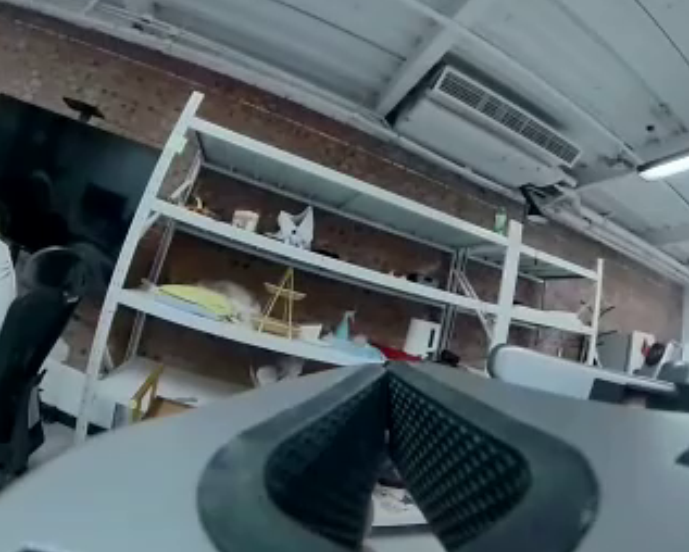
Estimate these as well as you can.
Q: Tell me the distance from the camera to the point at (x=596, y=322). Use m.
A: about 2.08 m
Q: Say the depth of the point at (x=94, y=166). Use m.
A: about 1.37 m
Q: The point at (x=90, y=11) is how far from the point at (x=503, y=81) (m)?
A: about 2.95 m
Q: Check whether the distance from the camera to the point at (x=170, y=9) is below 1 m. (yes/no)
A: no
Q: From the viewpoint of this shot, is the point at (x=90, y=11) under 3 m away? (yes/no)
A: yes
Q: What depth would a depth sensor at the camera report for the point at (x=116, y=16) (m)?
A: about 1.60 m
